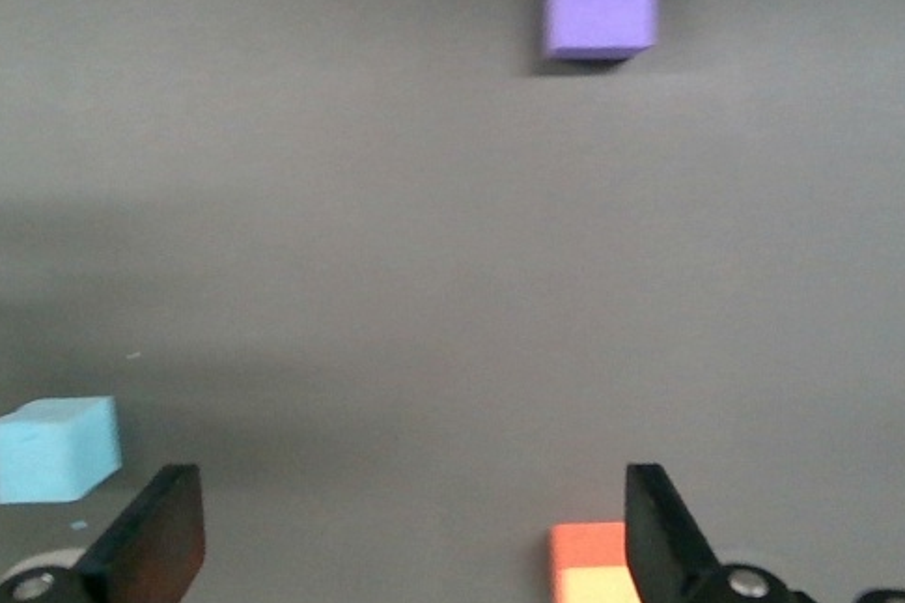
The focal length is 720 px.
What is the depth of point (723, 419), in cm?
54.5
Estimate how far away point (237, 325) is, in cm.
55.5
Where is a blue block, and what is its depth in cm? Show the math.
Pixel: (51, 450)
Edges: (45, 401), (58, 501)
Apparent size = √((58 - 45)² + (501 - 401)²) = 101 px
Real size ≈ 7.7 cm
Distance = focal length · real size / apparent size = 720 · 7.7 / 101 = 54.9 cm
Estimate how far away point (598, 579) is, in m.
0.511
